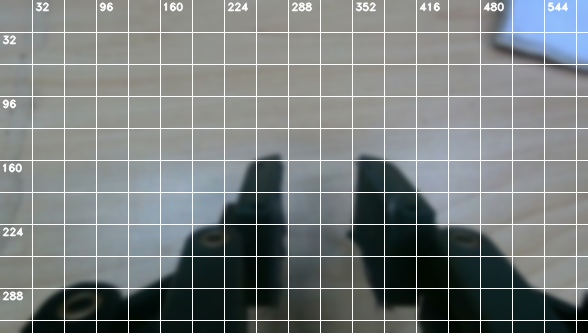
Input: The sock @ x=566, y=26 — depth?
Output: 17.0 centimetres
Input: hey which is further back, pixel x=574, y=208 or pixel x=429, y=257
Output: pixel x=574, y=208
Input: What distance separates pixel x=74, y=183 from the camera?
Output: 12.7 centimetres
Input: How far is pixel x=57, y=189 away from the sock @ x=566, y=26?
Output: 24.0 centimetres
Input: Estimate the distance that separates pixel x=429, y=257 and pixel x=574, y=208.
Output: 10.0 centimetres
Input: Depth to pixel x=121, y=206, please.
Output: 12.3 centimetres
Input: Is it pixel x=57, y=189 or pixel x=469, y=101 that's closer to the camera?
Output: pixel x=57, y=189
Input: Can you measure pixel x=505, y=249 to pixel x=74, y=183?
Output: 16.2 centimetres
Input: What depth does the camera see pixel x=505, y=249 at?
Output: 12.4 centimetres
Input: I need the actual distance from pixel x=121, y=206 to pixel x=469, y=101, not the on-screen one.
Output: 15.2 centimetres
